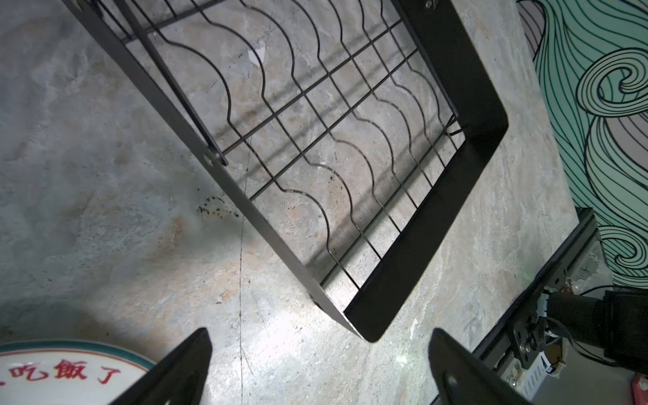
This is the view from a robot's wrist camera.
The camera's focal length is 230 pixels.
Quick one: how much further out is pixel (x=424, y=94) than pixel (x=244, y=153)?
4 inches.

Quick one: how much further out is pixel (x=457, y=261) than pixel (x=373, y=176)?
2 inches.

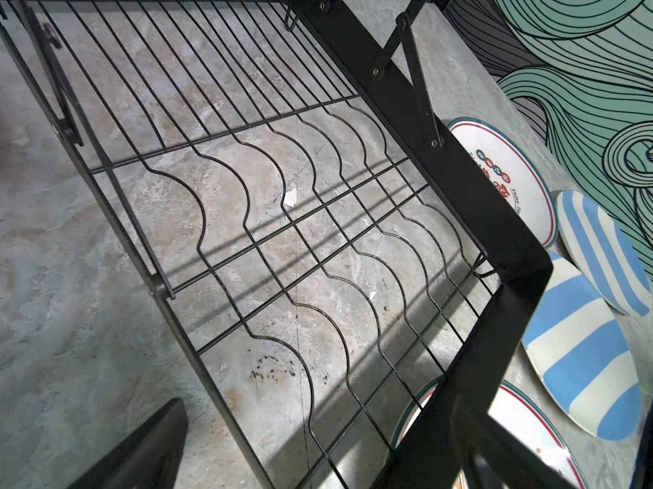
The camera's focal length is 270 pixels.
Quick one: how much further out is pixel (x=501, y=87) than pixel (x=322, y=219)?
15 inches.

